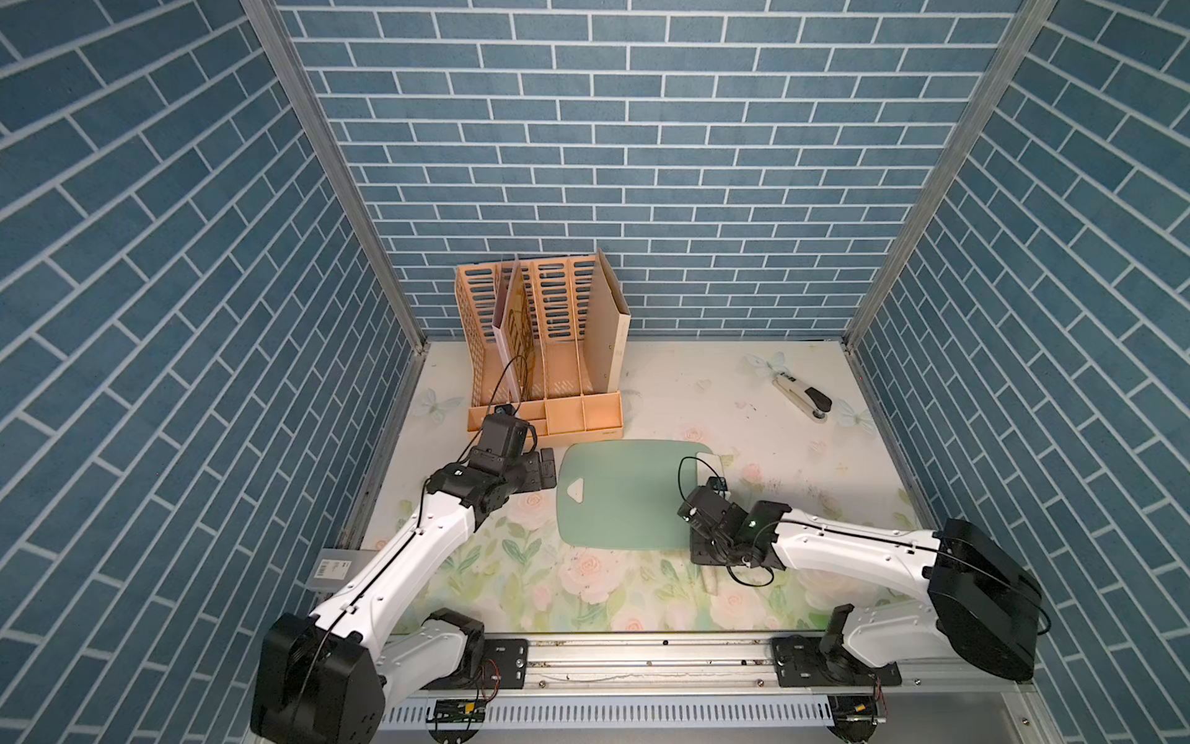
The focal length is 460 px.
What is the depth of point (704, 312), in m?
1.212
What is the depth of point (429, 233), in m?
1.022
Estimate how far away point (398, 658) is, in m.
0.517
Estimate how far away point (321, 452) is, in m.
0.868
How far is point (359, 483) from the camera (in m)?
1.003
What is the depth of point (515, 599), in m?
0.821
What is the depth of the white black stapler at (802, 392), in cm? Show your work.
Opposite edges: (777, 373), (827, 412)
Real size ~ 14.7 cm
Size in the image = sqrt((827 - 777)**2 + (412 - 373)**2) = 63 px
Depth = focal length * real size / size in the image = 460 * 14.7 / 63 = 107.3 cm
